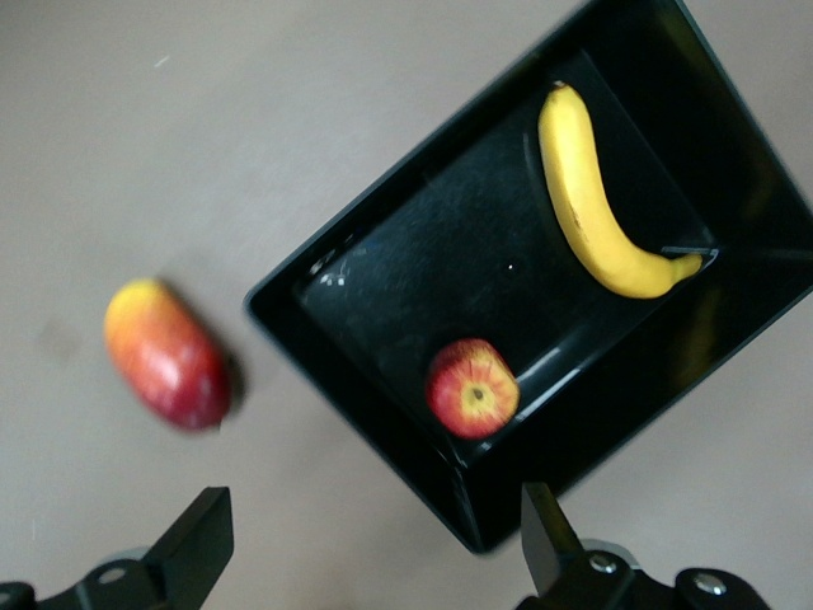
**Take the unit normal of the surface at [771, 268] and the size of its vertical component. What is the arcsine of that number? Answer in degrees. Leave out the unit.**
1

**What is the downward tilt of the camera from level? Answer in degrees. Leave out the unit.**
80

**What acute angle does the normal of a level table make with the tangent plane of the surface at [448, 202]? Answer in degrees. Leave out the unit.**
89

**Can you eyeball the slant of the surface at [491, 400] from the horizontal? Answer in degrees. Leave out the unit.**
2

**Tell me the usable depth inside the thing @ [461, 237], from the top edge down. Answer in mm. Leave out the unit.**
95

